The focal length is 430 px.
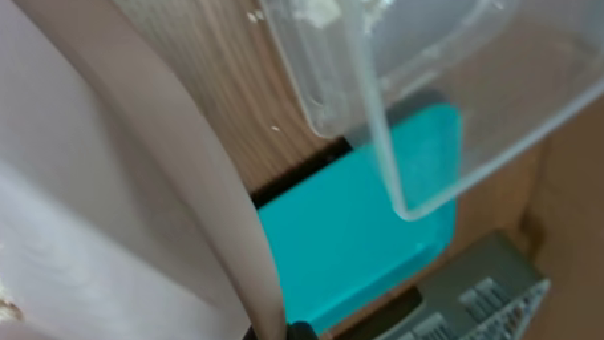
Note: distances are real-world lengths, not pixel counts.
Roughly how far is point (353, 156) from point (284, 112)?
87 mm

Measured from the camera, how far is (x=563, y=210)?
0.631 metres

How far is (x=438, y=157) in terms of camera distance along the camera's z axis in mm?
432

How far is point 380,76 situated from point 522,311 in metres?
0.659

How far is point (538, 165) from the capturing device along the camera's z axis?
60.8 cm

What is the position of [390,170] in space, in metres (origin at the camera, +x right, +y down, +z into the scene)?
(0.046, 0.001, 0.228)

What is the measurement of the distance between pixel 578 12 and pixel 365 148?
0.168 metres

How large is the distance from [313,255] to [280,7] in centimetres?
27.8

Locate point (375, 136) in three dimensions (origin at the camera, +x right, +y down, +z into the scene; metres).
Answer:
(0.034, -0.016, 0.207)

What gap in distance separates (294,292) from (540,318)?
26.07 inches

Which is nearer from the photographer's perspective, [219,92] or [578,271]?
[219,92]

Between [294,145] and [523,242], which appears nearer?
[294,145]

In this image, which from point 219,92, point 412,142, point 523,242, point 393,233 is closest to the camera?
point 219,92

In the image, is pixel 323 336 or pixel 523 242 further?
pixel 523 242

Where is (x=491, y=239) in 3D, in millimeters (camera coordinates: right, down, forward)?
(300, 111, 692)

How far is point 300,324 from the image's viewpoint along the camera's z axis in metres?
0.087

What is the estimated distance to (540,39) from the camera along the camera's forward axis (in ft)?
1.042

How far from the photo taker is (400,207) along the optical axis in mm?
256

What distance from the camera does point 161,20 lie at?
223 mm

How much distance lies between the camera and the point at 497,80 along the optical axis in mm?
346

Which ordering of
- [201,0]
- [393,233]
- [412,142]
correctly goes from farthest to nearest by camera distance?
[393,233] > [412,142] > [201,0]

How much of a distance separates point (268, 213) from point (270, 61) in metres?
0.140

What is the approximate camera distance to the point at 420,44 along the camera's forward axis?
32.7cm
